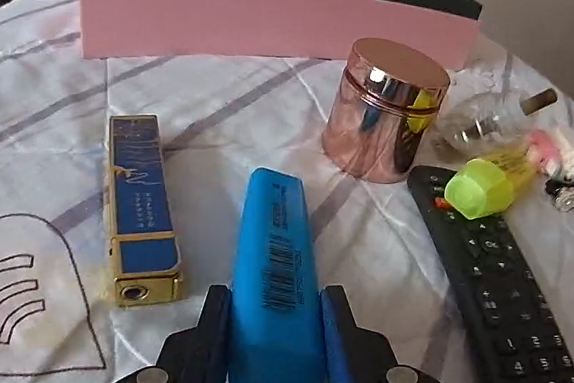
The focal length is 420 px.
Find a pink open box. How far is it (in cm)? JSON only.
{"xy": [276, 31], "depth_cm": 24.3}
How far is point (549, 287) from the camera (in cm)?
14.7
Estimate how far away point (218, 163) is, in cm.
16.7
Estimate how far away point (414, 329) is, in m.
0.125
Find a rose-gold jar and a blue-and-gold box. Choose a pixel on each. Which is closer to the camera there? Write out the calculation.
Rose-gold jar: pixel (384, 119), depth ≈ 16.4 cm
Blue-and-gold box: pixel (140, 207), depth ≈ 12.7 cm
Comparison: 12.7 < 16.4
Closer to the camera: blue-and-gold box
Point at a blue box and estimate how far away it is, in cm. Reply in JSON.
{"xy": [276, 268], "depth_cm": 11.7}
